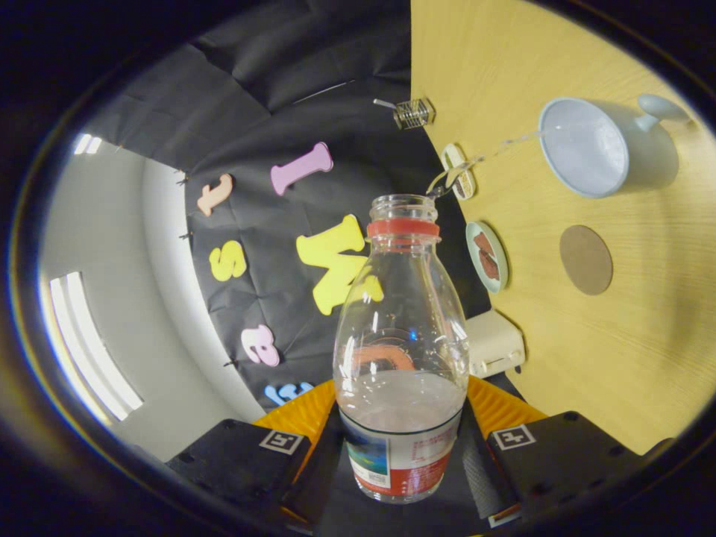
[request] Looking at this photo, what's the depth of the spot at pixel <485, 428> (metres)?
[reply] The camera is 0.065 metres from the spot at pixel <485, 428>.
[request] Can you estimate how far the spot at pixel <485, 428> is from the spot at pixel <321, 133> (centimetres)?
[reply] Best guess: 109.8 centimetres.
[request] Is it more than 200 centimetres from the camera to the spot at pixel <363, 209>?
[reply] no
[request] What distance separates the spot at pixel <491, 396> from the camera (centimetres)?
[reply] Looks like 8.8 centimetres.
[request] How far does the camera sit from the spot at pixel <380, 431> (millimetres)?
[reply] Its depth is about 77 millimetres.
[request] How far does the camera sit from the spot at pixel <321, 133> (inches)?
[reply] About 34.2 inches from the camera.
